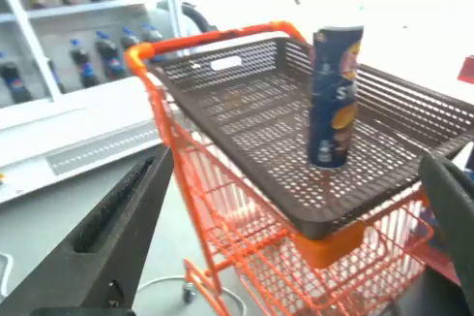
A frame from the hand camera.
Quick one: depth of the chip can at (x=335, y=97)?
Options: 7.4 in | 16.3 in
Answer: 16.3 in
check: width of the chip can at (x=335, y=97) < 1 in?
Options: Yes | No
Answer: No
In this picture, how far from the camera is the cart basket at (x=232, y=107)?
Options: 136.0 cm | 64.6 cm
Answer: 64.6 cm
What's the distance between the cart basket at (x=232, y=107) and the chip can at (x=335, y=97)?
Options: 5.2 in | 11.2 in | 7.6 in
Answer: 11.2 in
